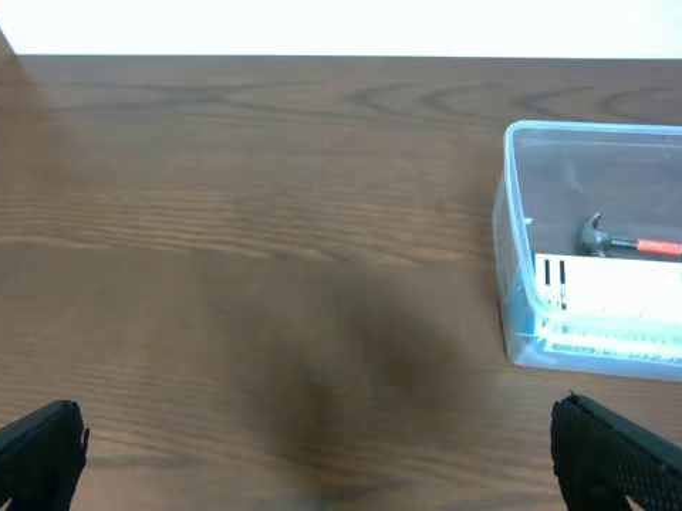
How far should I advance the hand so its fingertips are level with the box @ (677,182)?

about 0.320 m

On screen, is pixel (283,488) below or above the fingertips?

below

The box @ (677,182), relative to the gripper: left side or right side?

right

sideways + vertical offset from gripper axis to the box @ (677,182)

0.311 m to the right, 0.046 m down

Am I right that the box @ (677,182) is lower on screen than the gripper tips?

no

